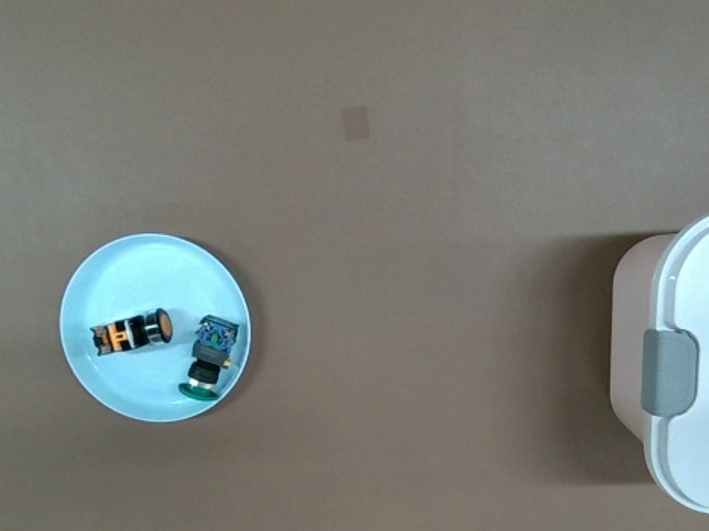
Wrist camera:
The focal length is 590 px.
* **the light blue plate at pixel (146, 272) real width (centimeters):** 18.4
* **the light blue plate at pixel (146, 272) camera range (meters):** 0.576
